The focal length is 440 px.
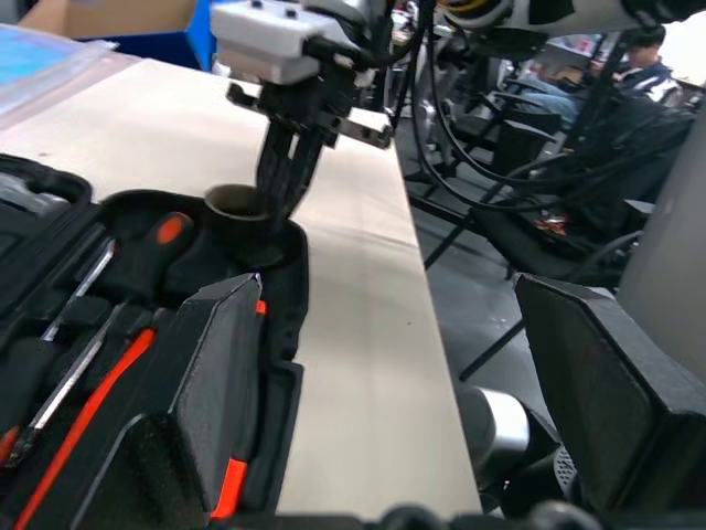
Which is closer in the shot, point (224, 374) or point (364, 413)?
point (224, 374)

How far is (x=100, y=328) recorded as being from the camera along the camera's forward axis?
0.21 meters

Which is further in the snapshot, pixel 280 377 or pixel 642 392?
pixel 280 377

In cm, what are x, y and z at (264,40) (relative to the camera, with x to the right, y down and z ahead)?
(-4.0, -10.6, 20.2)

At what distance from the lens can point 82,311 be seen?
0.698 feet

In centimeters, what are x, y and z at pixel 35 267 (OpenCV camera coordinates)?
(-16.2, 0.1, 22.2)

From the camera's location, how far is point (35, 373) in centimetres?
18.5

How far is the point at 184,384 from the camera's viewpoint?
0.201ft

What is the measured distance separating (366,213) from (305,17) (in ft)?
0.72

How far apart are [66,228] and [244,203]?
4.25 inches

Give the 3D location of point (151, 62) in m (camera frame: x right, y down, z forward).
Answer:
(-0.301, -0.310, 0.654)

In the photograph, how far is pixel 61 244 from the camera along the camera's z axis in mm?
240

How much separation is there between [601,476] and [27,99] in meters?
0.56

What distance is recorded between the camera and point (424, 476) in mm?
217

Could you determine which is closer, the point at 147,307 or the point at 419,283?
the point at 147,307

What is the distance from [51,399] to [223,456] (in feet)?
0.48

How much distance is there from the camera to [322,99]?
0.812 ft

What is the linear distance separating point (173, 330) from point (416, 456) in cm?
18.9

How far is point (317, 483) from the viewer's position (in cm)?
20.1

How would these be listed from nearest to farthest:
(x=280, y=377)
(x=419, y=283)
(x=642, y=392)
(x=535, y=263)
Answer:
(x=642, y=392) < (x=280, y=377) < (x=419, y=283) < (x=535, y=263)

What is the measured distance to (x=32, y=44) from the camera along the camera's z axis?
555 millimetres

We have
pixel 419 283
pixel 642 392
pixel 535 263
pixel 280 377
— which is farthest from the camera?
pixel 535 263
